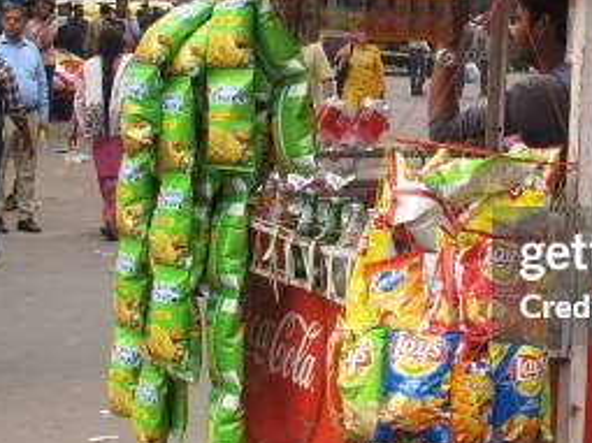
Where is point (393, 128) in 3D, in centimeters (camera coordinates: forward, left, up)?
(605, -39, 37)

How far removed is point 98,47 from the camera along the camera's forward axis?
11.5m

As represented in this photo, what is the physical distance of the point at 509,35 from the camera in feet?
15.3

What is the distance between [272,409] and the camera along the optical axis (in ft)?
14.5

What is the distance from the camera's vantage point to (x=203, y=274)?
14.1 ft

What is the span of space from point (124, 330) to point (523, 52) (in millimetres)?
1447

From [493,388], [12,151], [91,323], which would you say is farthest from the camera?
[12,151]

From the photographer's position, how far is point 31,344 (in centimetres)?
846

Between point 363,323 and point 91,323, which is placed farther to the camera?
point 91,323

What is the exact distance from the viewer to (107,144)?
11220 millimetres

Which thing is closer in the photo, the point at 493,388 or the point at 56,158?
the point at 493,388

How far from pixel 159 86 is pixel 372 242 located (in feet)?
3.53

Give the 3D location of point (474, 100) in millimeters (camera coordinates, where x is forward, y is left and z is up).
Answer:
(5591, -661, 445)

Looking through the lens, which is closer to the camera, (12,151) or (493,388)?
(493,388)

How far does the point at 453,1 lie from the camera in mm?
5055

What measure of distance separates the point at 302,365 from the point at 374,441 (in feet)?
3.37

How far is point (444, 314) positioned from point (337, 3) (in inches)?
86.4

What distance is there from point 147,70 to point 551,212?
4.43ft

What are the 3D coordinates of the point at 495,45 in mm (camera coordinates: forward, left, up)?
(4748, -629, 554)

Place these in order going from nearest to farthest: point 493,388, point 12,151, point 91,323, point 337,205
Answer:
point 493,388 < point 337,205 < point 91,323 < point 12,151

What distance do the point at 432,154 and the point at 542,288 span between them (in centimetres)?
46

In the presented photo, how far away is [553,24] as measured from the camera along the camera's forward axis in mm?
4419

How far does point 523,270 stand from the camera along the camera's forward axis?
333cm
